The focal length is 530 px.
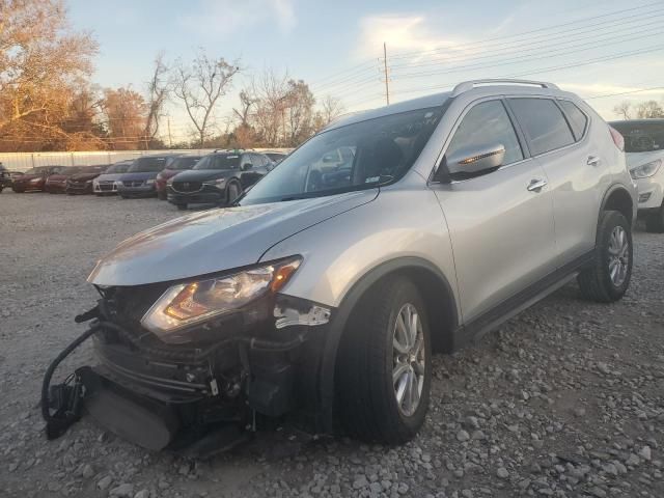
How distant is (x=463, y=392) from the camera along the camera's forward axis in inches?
124

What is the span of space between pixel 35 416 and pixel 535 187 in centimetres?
343

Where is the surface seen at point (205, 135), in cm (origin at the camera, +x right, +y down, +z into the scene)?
(-1423, -1282, 5981)

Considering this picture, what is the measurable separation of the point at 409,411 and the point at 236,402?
901 millimetres

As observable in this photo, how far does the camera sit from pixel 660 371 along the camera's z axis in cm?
324

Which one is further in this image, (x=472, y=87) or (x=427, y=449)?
(x=472, y=87)

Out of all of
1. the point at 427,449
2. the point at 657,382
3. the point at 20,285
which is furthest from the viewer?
the point at 20,285

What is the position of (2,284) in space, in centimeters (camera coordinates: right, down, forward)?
(-420, 46, 676)

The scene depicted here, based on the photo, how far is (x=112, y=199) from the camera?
799 inches

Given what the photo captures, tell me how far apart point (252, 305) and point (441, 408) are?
1424 millimetres

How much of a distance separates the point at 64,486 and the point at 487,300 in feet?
7.84

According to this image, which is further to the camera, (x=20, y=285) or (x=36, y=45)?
(x=36, y=45)

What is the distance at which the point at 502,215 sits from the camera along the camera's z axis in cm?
319

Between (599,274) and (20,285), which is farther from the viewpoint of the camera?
(20,285)

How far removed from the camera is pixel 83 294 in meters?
5.90

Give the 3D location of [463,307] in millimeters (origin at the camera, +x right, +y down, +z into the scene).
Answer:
(721, 322, 2910)

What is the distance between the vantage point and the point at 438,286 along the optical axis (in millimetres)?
2762

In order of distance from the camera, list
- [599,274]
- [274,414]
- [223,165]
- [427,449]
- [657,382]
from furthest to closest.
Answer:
[223,165] > [599,274] > [657,382] > [427,449] > [274,414]

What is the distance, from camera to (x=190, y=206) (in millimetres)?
15469

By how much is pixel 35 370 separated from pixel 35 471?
1.38 meters

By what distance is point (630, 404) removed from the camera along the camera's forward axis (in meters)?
2.89

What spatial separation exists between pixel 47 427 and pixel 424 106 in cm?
290

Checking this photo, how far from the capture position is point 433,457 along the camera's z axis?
8.30 ft
